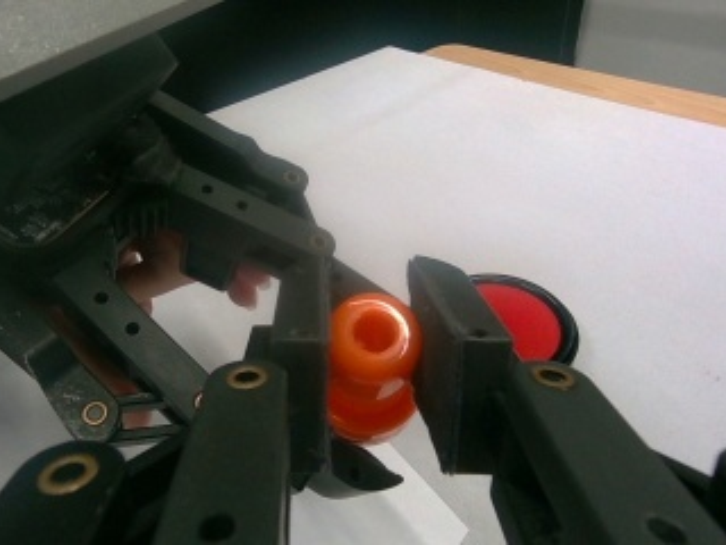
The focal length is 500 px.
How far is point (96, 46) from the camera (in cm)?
7.6
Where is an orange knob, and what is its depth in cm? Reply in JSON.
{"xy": [375, 344], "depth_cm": 9.3}
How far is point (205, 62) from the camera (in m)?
0.561
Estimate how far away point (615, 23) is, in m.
1.497
